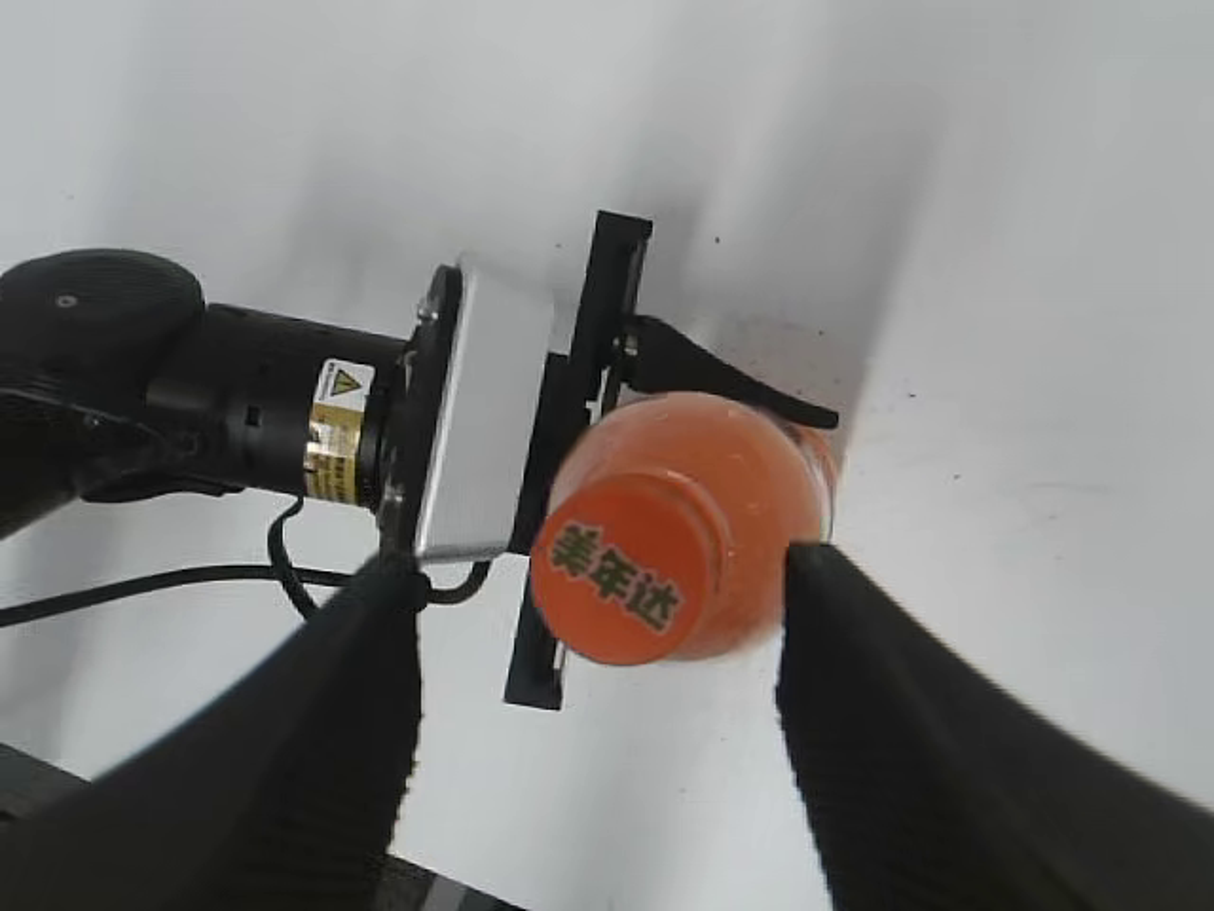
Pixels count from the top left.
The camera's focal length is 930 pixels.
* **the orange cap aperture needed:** 0.029 m.
